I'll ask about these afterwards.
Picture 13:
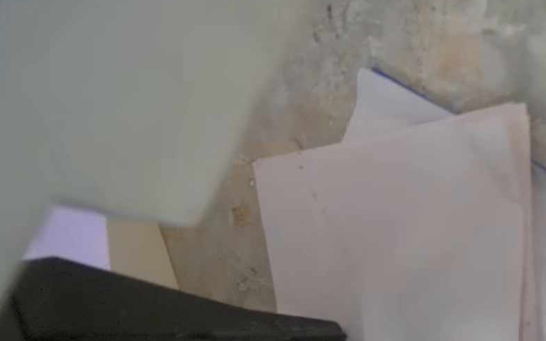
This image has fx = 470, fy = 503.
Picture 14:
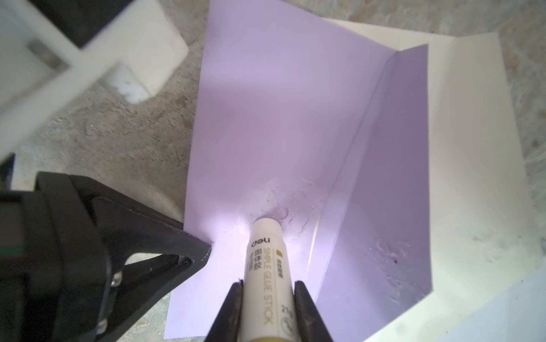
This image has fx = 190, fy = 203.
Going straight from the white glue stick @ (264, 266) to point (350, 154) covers 0.085 m.
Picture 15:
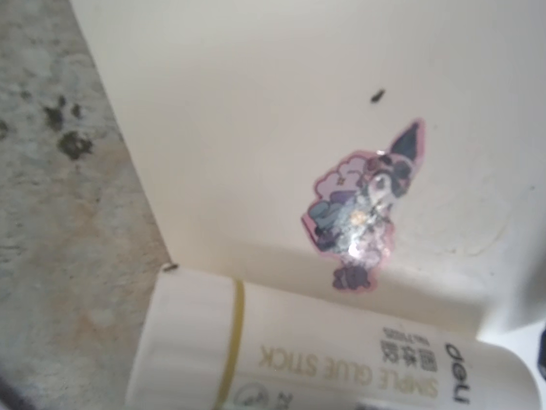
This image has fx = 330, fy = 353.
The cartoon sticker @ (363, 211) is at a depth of 0.078 m.
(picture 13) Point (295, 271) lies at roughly 0.149 m from the camera.
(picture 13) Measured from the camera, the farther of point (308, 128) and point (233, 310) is point (308, 128).
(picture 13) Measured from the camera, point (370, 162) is 0.128 m away.
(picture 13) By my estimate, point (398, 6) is 0.122 m from the camera.
